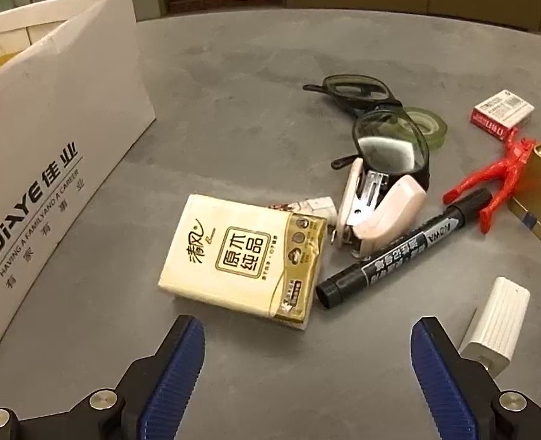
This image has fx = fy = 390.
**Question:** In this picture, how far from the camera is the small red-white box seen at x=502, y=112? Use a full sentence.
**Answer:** From the lens, the small red-white box seen at x=502, y=112 is about 291 millimeters away.

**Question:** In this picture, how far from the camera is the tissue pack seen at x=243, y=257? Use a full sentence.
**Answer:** From the lens, the tissue pack seen at x=243, y=257 is about 185 millimeters away.

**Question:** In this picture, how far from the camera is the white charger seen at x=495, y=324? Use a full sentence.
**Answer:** From the lens, the white charger seen at x=495, y=324 is about 149 millimeters away.

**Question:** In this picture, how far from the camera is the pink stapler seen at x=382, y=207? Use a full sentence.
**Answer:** From the lens, the pink stapler seen at x=382, y=207 is about 209 millimeters away.

